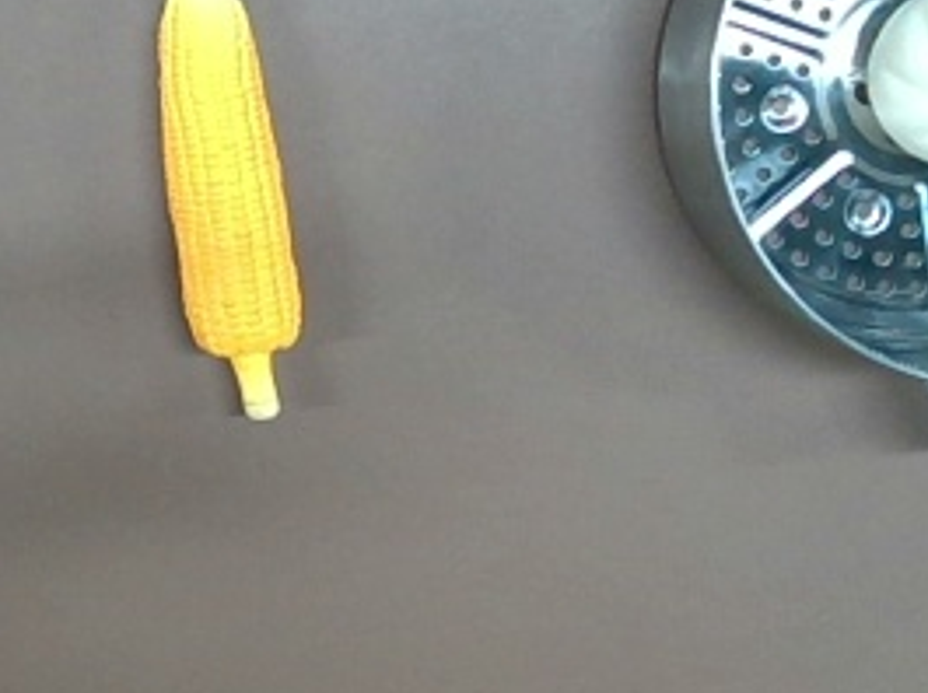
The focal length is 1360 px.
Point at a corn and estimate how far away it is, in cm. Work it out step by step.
Pixel: (218, 141)
Endpoints: (168, 182), (279, 165)
Size in the image = sqrt((279 - 168)^2 + (182 - 165)^2) = 112 px
Actual size ≈ 4.7 cm
Distance = focal length * actual size / size in the image = 1360 * 4.7 / 112 = 57.1 cm
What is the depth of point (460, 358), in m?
0.611
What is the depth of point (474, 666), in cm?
63.4
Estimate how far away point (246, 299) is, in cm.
56.4
